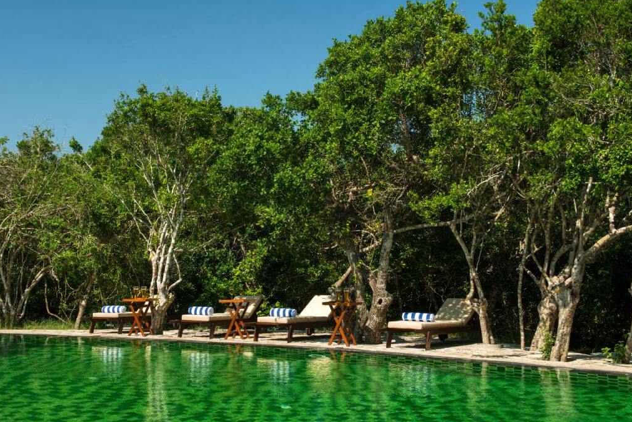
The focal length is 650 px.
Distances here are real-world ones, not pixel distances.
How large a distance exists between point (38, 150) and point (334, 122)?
14844 millimetres

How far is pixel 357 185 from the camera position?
1511 cm

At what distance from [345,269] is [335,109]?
5.95m

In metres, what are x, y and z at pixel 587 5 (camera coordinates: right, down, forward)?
(4.76, -3.61, 11.69)

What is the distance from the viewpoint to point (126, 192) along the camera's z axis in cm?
1835

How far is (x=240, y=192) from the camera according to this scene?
15.1 metres

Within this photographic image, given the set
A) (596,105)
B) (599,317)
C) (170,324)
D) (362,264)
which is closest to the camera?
(596,105)

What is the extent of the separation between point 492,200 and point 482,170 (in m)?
0.69

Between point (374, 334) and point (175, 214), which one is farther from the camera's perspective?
point (175, 214)

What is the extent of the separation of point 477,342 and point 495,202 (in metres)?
3.69

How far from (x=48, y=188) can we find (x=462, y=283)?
498 inches

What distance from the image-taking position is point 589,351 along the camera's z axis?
537 inches

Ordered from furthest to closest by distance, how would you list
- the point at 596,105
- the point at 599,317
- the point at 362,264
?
the point at 362,264 → the point at 599,317 → the point at 596,105

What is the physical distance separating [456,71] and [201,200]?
776cm

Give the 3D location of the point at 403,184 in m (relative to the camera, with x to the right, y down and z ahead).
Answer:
(1.97, -0.60, 14.88)

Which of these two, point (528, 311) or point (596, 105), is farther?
point (528, 311)

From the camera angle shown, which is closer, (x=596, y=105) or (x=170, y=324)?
(x=596, y=105)

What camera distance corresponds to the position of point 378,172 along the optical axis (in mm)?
14878

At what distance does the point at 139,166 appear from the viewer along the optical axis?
19332 millimetres

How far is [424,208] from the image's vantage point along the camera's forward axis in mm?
13763

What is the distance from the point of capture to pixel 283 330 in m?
19.8

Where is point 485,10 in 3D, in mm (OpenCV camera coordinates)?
(3375, -3995, 13215)

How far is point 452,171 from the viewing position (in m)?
13.4
